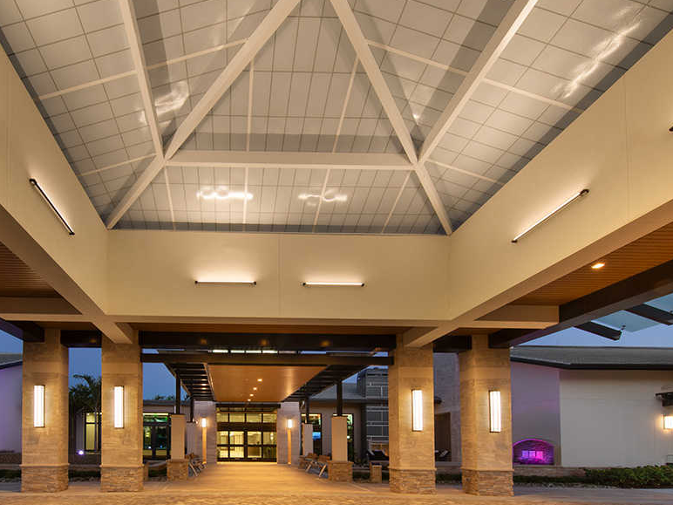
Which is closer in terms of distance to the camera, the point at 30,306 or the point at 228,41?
the point at 228,41

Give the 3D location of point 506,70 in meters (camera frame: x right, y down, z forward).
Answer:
(2.47, -2.67, 10.20)

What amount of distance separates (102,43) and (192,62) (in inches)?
72.9

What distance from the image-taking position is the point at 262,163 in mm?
13580

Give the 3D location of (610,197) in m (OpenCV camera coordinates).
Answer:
(3.56, -0.72, 9.15)

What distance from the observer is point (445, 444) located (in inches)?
1524

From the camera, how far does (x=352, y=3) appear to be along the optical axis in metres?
9.87

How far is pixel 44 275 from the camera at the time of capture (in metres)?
11.2

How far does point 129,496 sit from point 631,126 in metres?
15.2

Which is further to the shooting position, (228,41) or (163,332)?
(163,332)

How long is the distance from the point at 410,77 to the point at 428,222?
202 inches

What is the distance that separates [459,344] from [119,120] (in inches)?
510

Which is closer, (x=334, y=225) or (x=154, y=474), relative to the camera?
(x=334, y=225)

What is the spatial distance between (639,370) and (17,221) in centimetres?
2607

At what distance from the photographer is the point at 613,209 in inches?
356

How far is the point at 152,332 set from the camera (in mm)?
20079

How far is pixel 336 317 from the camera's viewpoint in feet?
51.8

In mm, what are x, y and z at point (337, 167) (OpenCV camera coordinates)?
(16, -1708, 13844)

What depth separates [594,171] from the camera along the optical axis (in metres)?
9.58

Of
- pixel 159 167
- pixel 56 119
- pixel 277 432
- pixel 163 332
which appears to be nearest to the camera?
pixel 56 119

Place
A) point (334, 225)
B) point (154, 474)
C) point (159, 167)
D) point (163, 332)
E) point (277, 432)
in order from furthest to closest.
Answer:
point (277, 432) > point (154, 474) > point (163, 332) > point (334, 225) > point (159, 167)

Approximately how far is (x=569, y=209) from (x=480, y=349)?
1085 cm

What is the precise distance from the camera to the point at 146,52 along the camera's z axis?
9806 millimetres
